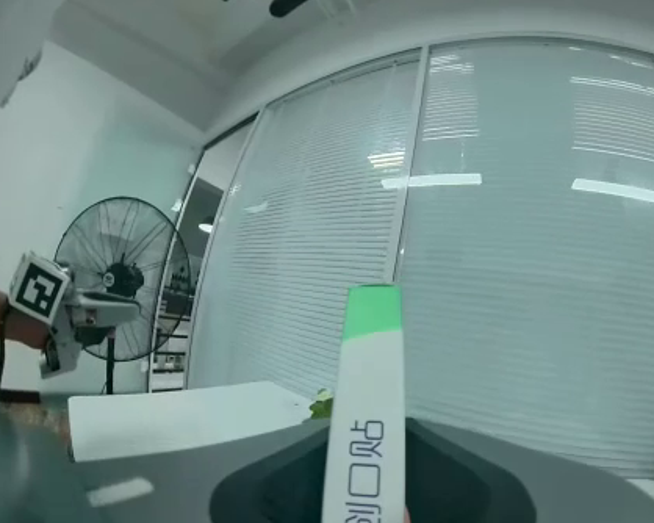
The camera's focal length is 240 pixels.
### Which is farther out, the point at 158,279 or the point at 197,440?
[A] the point at 197,440
[B] the point at 158,279
B

### What's the depth of the point at 402,271 in this frame?
[A] 40.1 centimeters
[B] 96.5 centimeters
[C] 62.2 centimeters
[D] 149.7 centimeters
C

### Guess how far the point at 420,290 is from the lens.
[A] 57.9 centimeters
[B] 39.0 centimeters
[C] 26.3 centimeters
[D] 17.7 centimeters
A

### Does the point at 376,426 or the point at 266,97 sit farther from the camera?
[A] the point at 266,97
[B] the point at 376,426
A

### depth of the point at 446,190
[A] 33.7 centimeters
[B] 61.6 centimeters
B

